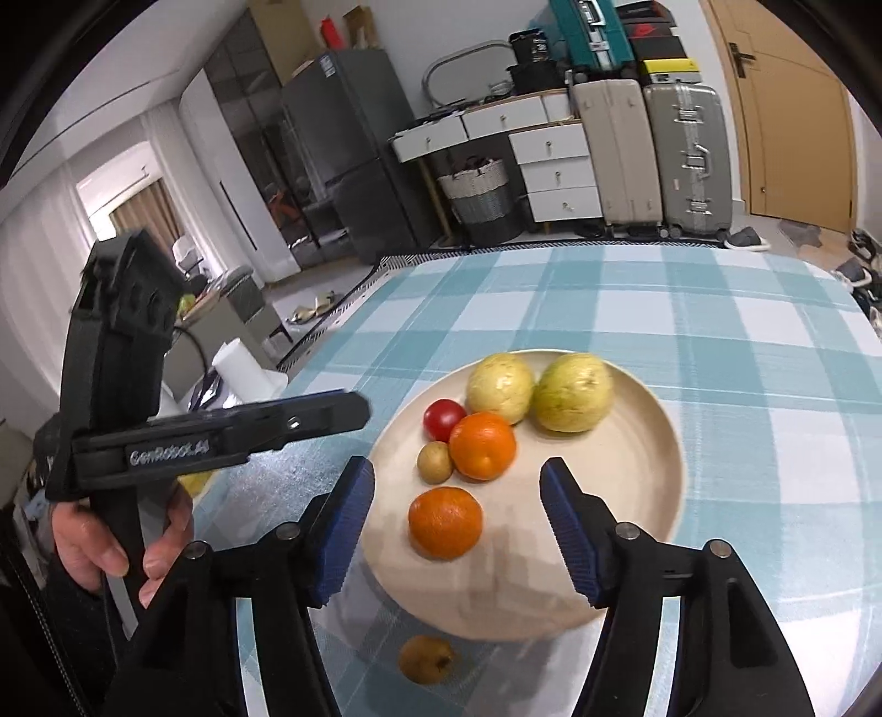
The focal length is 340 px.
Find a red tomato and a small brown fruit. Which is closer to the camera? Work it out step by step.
Red tomato: at (439, 419), depth ≈ 21.7 cm
Small brown fruit: at (427, 658), depth ≈ 11.5 cm
Comparison: 11.5 < 21.7
Closer: small brown fruit
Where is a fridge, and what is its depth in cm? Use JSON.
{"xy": [347, 103], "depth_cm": 122.2}
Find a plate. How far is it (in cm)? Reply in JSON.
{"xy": [510, 588], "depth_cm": 14.6}
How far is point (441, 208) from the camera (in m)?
1.755
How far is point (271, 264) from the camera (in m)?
2.604
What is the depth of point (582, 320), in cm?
28.8
